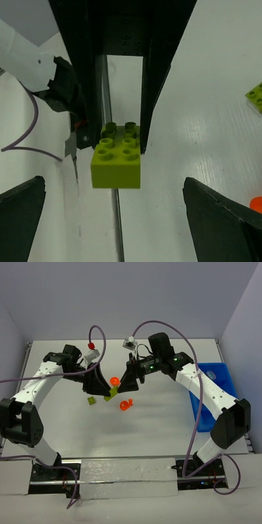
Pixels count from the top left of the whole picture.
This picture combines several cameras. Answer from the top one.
I need to move sideways to line up with the brick at (117,156), and the move is 2 mm right.
From the viewpoint of this photo, the brick at (117,156) is 163 mm away.
